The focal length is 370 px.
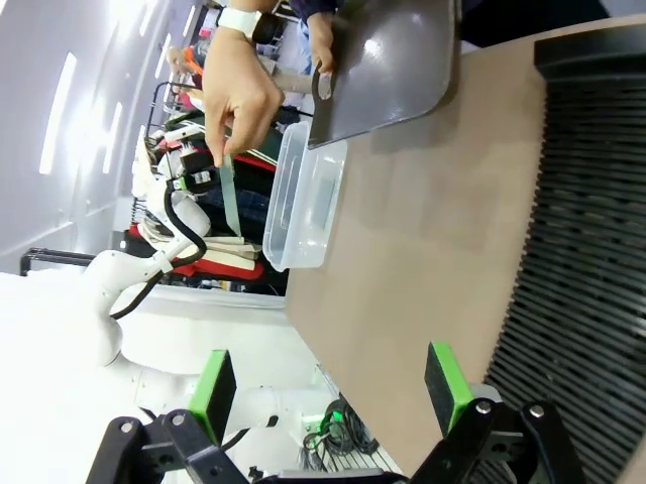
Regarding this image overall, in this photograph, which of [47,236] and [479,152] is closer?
[479,152]

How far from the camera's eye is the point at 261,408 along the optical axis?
912mm

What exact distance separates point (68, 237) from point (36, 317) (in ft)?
7.72

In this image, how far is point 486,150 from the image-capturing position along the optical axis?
40.2 centimetres

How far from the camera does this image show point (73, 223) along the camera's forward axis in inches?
134.94

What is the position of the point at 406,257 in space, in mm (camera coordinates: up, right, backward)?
(-12, 122, -531)

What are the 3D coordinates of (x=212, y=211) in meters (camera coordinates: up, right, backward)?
(0.205, -0.592, -1.875)

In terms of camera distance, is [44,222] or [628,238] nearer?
[628,238]

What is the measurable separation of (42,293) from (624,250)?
213.4 centimetres

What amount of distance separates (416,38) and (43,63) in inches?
115.93

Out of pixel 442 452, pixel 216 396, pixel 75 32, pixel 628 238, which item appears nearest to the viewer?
pixel 442 452

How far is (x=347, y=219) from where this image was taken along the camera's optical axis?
0.73 metres

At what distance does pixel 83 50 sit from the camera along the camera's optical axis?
2584 millimetres

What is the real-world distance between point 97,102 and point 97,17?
42.38 inches

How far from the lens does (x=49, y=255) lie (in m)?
1.79

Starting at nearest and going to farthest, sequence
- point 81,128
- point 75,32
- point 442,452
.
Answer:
point 442,452
point 75,32
point 81,128

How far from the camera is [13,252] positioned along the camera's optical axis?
2048 mm

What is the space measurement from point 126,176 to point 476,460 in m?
6.63

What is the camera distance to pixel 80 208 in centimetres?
362.1

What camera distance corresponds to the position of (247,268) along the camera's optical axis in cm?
206.4

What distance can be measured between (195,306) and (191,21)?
7.97 m

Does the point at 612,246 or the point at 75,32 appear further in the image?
the point at 75,32

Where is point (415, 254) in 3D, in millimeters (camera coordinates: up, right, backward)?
(-7, 131, -512)
